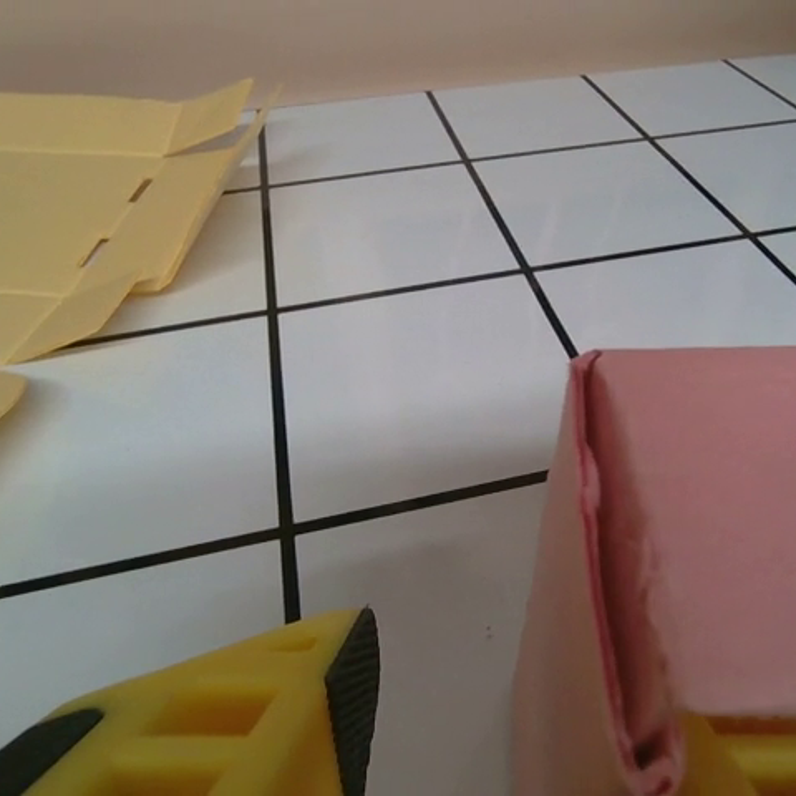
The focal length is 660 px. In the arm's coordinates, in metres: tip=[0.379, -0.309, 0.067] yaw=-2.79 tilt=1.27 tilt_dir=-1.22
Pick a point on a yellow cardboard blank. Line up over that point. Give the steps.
Yellow cardboard blank: pixel (83, 198)
Going straight down, the gripper lands at: (479, 775)
Error right in the picture ≈ -0.180 m
Error up in the picture ≈ 0.231 m
Picture right, in the arm's axes = (cos(yaw), sin(yaw)) = (cos(-2.79), sin(-2.79)) = (-0.939, -0.344)
Picture up, in the arm's axes = (-sin(yaw), cos(yaw)) = (0.344, -0.939)
Move = error right * picture right + error up * picture up = -0.180 * (-0.939, -0.344) + 0.231 * (0.344, -0.939) = (0.248, -0.155) m
New position = tip + move = (0.379, -0.309) + (0.248, -0.155) = (0.627, -0.464) m
Distance to move = sqrt(0.248^2 + (-0.155)^2) = 0.292 m
Lined up before the move (within 0.02 m)? 0.292 >= 0.02, so no
